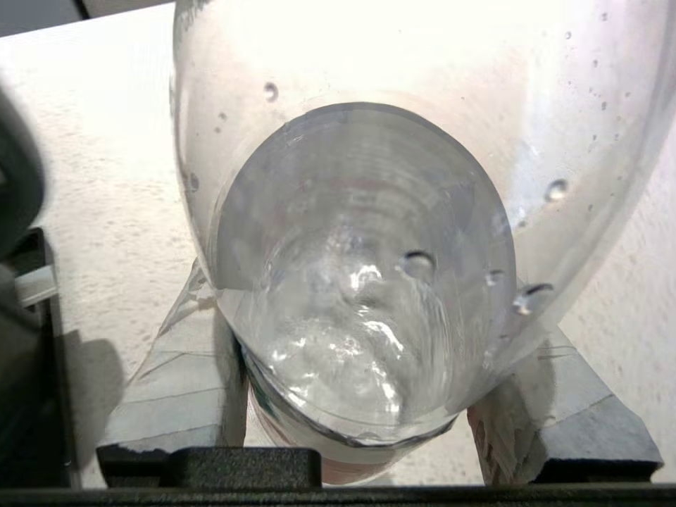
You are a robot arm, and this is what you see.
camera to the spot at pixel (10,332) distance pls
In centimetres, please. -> The depth is 20.9 cm.
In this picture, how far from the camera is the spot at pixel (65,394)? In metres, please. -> Roughly 0.230 m.
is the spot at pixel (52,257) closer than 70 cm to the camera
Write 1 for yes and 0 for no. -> 1
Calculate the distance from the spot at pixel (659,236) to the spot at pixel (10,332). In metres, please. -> I'd say 0.382 m.
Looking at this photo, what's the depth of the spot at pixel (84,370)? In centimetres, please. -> Maybe 24.3 cm.
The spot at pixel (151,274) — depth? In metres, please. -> About 0.273 m.
